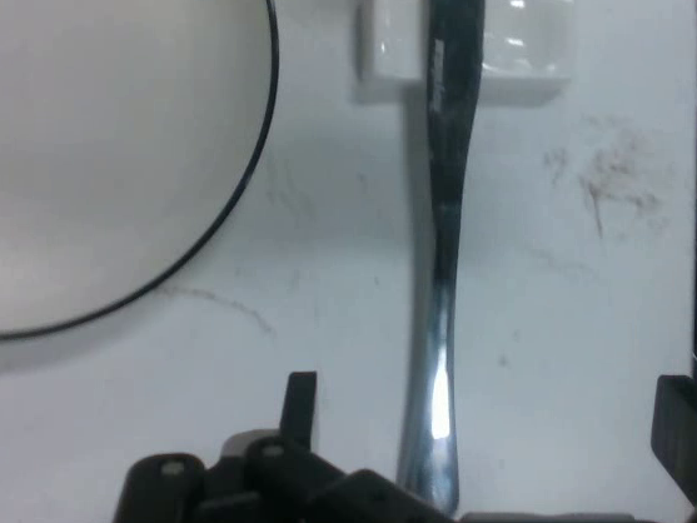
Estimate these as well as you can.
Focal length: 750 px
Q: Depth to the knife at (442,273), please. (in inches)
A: The knife at (442,273) sits about 10.6 inches away.
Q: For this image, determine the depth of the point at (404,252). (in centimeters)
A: It's about 27.2 centimeters away.
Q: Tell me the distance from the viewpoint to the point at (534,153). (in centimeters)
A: About 27.5 centimeters from the camera.
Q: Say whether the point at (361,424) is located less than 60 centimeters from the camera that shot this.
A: yes
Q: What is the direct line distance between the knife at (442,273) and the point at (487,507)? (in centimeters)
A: Roughly 8.9 centimeters in a straight line.
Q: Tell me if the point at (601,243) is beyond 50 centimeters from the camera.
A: no
